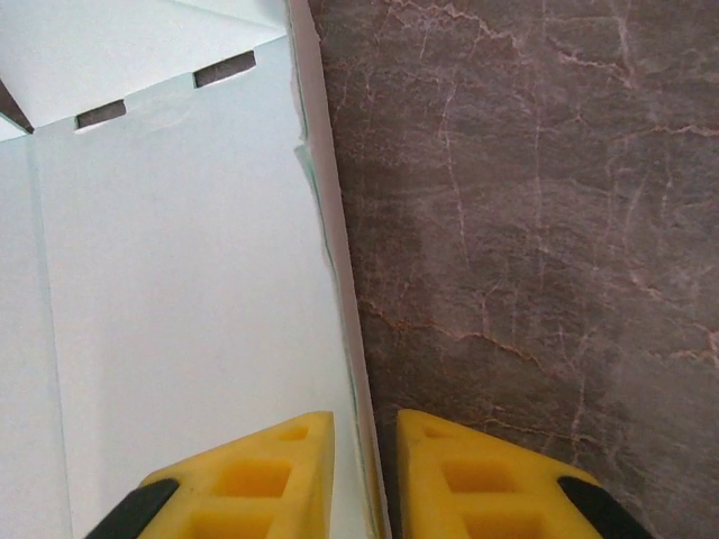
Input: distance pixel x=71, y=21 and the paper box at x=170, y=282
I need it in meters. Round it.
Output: 0.07 m
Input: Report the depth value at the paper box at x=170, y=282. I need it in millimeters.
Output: 122 mm
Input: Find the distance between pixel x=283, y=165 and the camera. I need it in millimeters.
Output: 112 mm
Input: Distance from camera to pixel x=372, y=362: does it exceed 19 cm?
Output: No
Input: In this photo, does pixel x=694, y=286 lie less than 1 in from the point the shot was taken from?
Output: No
